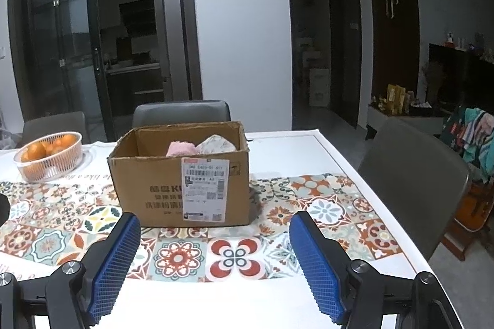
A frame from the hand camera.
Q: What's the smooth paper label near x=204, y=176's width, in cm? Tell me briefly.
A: 7.2 centimeters, roughly.
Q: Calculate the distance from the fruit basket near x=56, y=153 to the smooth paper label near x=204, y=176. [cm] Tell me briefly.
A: About 49.8 centimeters, straight-line.
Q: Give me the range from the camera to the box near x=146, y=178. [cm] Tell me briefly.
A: Around 40.9 centimeters.
